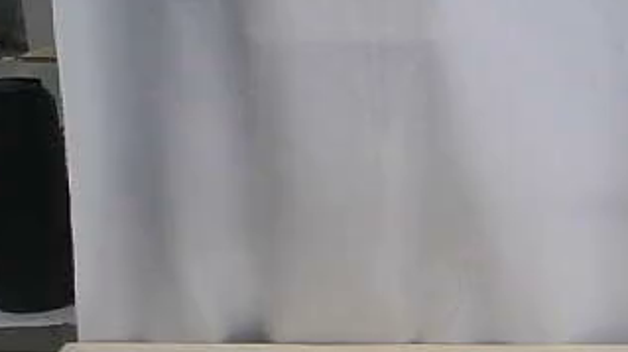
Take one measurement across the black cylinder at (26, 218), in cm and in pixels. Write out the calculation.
Physical span ≈ 17.5 cm
Endpoints: (1, 78), (43, 309)
Span in the image = √((43 − 1)² + (309 − 78)²) = 235 px
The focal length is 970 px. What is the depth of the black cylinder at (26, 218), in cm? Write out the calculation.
Distance = focal length × physical span / span in the image = 970 × 17.5 / 235 = 72.2 cm
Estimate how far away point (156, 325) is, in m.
0.690
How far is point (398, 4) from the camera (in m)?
0.604
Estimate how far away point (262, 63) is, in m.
0.616
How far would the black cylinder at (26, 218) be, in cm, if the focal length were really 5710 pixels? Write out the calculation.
Distance = focal length × physical span / span in the image = 5710 × 17.5 / 235 = 425.2 cm
